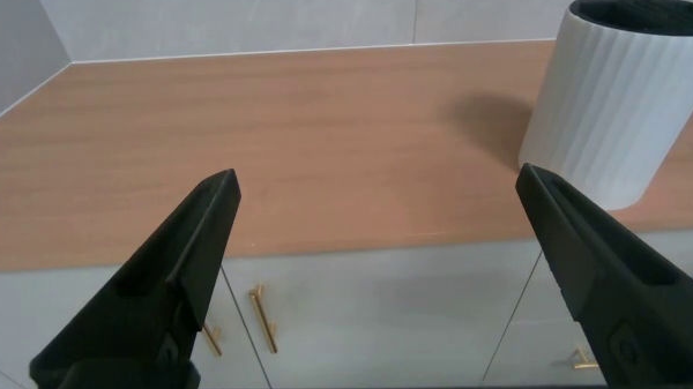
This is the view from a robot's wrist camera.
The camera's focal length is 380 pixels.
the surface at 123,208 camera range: 435 mm
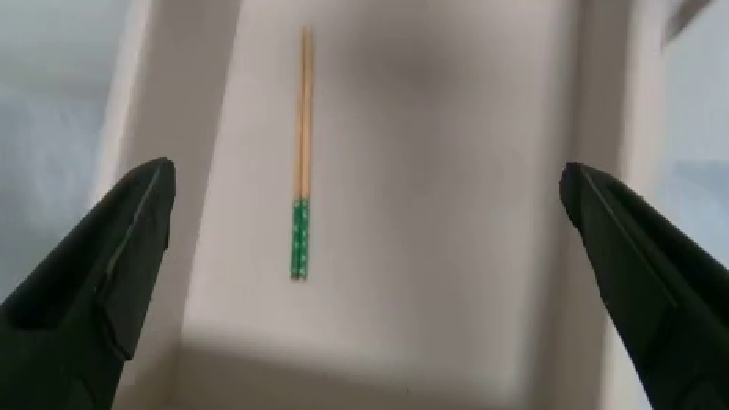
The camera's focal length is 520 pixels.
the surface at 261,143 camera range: 503 mm
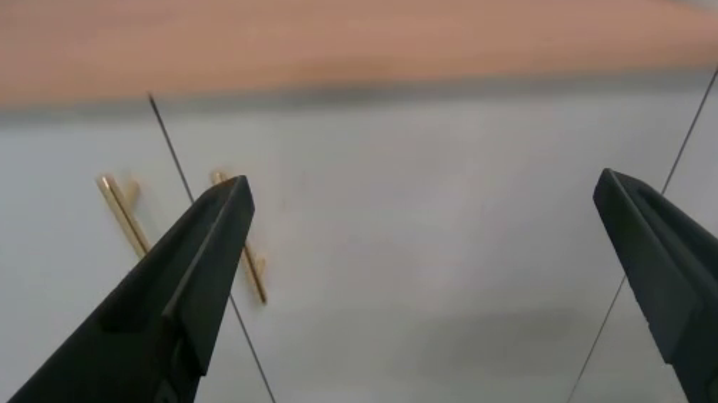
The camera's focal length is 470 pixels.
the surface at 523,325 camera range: 525 mm
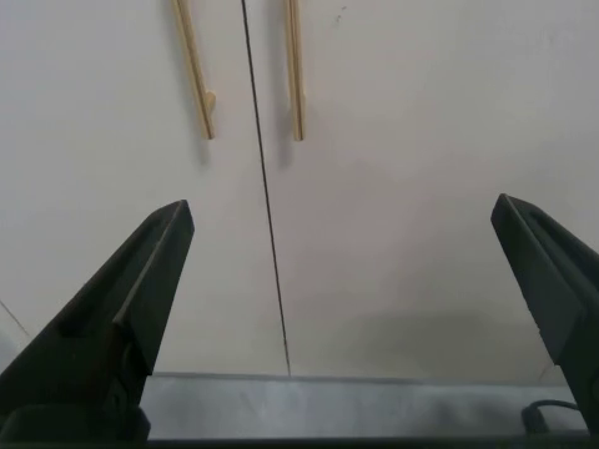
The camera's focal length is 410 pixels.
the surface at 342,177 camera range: 380 mm
